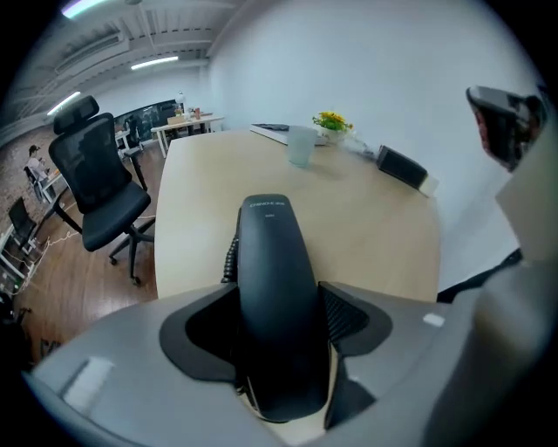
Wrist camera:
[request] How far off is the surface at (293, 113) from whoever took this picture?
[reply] 99.5 centimeters.
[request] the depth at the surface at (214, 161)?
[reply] 31.7 centimeters.
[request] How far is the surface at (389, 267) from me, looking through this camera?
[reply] 14.8 centimeters.
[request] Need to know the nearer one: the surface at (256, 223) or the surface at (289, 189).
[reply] The surface at (256, 223).
